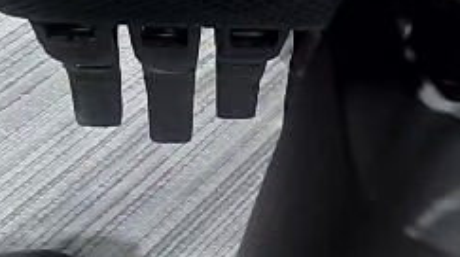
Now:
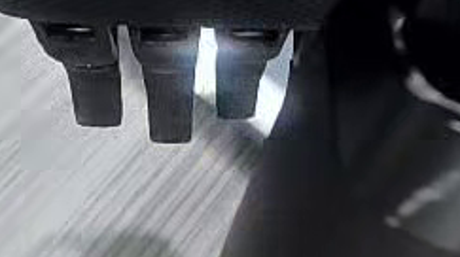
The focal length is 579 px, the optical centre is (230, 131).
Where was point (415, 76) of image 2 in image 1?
on the gripper
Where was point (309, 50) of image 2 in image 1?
on the gripper
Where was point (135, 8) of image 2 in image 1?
on the gripper
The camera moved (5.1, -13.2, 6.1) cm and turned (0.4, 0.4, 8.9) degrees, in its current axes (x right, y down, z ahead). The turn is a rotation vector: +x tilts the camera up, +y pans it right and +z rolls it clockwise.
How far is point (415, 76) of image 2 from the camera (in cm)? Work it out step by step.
Same point in image 1: it moves with the camera, so can't triangulate
Depth by eye ≈ 6.0 cm
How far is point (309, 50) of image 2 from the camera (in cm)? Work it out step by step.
Same point in image 1: it moves with the camera, so can't triangulate
Depth by eye ≈ 7.3 cm
